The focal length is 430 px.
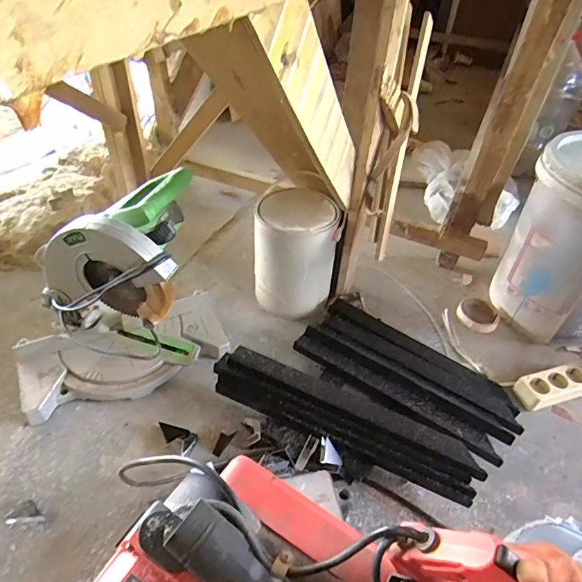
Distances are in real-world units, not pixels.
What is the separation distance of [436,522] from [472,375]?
28.8 centimetres

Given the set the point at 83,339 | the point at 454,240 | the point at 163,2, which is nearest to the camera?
the point at 163,2

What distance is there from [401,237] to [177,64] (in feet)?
2.377

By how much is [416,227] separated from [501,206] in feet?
1.173

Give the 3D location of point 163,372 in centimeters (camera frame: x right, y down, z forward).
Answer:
(-23.8, 15.2, 80.6)

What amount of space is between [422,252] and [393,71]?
51.5cm

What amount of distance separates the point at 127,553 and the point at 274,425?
39.4cm

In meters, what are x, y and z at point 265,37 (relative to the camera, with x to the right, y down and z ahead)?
(-0.023, -0.226, 0.386)

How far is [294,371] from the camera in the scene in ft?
2.497

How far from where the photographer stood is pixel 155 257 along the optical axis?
67.3 centimetres

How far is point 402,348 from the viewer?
868mm

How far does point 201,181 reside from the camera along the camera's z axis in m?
1.316

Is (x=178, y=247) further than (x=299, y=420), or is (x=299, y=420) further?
(x=178, y=247)

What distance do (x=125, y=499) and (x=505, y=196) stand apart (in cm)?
118.7

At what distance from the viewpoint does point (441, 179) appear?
1.291 metres

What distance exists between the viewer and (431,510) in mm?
680

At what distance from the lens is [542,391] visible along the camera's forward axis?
2.668 ft

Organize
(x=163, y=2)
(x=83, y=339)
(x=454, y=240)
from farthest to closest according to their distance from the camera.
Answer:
(x=454, y=240), (x=83, y=339), (x=163, y=2)

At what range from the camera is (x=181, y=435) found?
73.2 centimetres

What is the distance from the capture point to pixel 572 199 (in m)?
0.738

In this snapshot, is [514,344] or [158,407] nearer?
[158,407]

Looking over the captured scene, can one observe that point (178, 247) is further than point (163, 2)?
Yes

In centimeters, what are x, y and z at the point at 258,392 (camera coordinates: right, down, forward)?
(-5.7, 17.6, 74.9)
